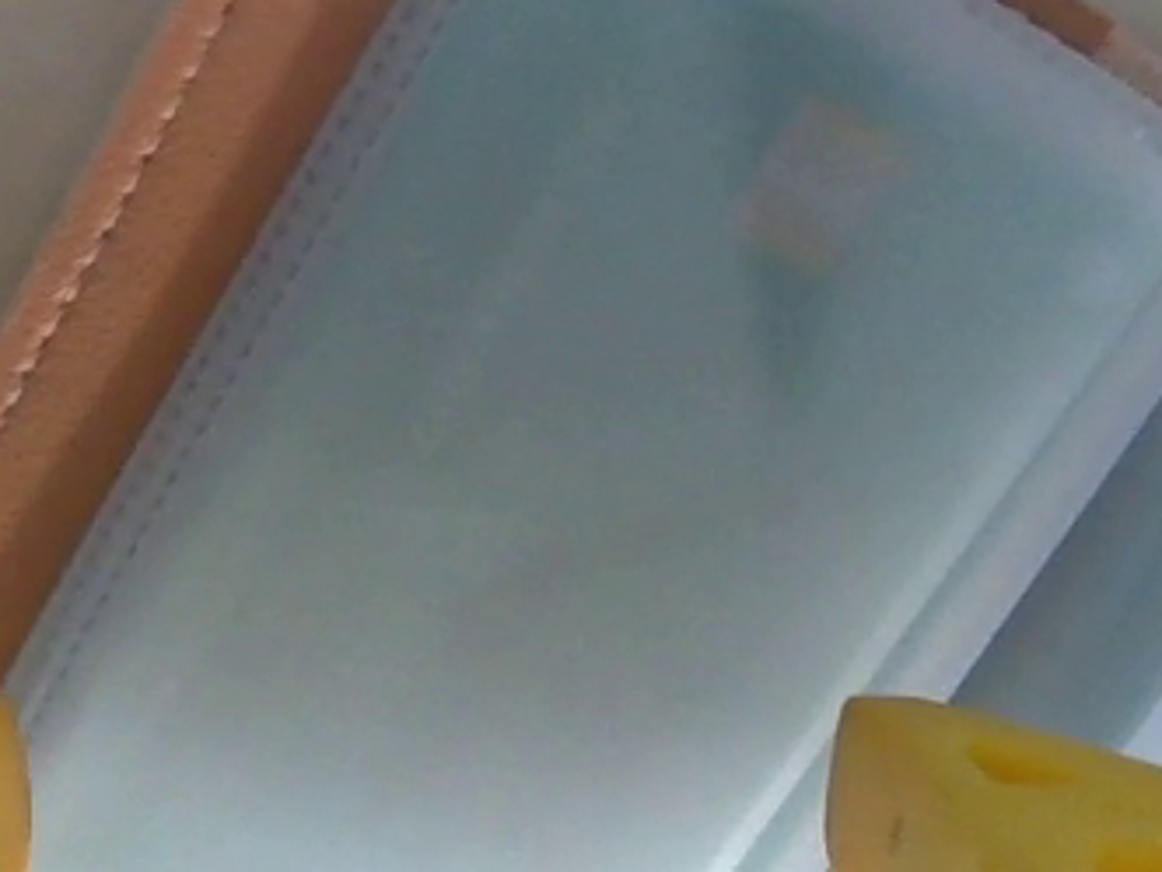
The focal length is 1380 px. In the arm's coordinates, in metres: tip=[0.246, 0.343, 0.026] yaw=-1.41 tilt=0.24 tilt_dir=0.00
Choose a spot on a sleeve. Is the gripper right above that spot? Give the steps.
Sleeve: at (635, 443)
Going straight down, the gripper lands at: (426, 688)
Error right in the picture ≈ 0.015 m
Error up in the picture ≈ 0.019 m
Picture right, in the arm's axes = (cos(yaw), sin(yaw)) = (cos(-1.41), sin(-1.41)) = (0.160, -0.987)
Picture up, in the arm's axes = (-sin(yaw), cos(yaw)) = (0.987, 0.160)
Move = error right · picture right + error up · picture up = 0.015 · (0.160, -0.987) + 0.019 · (0.987, 0.160) = (0.021, -0.012) m
New position = tip + move = (0.246, 0.343) + (0.021, -0.012) = (0.267, 0.331) m
Distance to move = √(0.021² + (-0.012)²) = 0.024 m
Lined up (within 0.02 m)? 0.024 ≥ 0.02, so no
